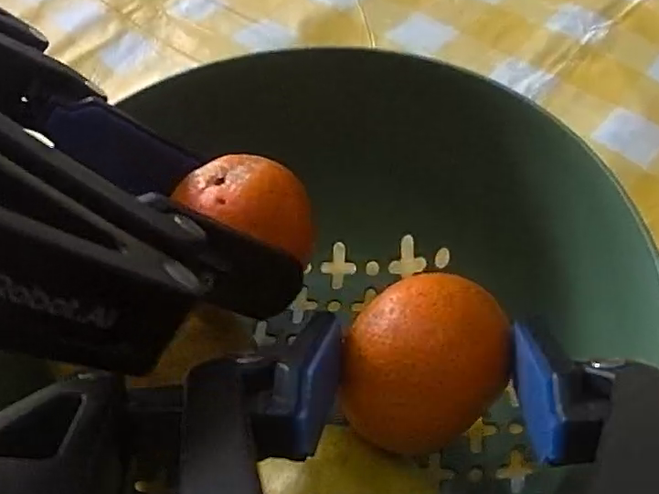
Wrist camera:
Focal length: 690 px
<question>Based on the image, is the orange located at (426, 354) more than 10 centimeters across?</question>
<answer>No</answer>
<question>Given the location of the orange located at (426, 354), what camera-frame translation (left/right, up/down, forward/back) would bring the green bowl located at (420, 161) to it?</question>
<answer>Right 0.2 centimeters; down 3.9 centimeters; back 10.5 centimeters</answer>
